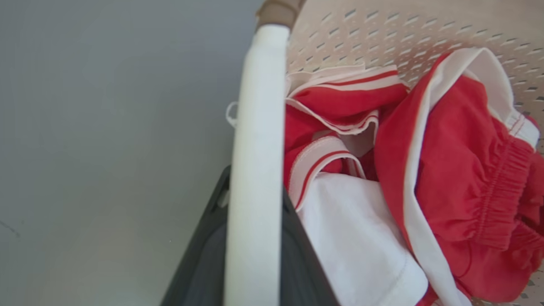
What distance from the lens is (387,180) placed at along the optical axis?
0.525 feet

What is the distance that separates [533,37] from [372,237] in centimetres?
15.7

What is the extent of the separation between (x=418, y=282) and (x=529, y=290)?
0.14 metres

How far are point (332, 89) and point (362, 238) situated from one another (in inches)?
3.63

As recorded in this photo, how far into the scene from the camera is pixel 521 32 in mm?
171

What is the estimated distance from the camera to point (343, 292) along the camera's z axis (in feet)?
0.52

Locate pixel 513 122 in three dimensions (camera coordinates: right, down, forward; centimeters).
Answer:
(13.9, -1.8, 16.8)

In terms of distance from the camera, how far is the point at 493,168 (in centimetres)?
15.4

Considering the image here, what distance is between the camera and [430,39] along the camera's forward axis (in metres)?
0.17

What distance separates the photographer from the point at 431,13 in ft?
0.51

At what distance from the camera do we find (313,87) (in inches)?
7.01

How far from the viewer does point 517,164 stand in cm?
15.5

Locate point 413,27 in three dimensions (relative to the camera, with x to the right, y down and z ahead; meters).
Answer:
(0.080, -0.071, 0.162)

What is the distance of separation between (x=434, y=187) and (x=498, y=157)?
0.04 metres

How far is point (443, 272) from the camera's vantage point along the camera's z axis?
0.531ft

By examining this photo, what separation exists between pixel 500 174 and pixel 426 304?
92 mm

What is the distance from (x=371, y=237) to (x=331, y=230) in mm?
21

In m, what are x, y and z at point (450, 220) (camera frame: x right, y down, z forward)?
(0.093, 0.036, 0.151)
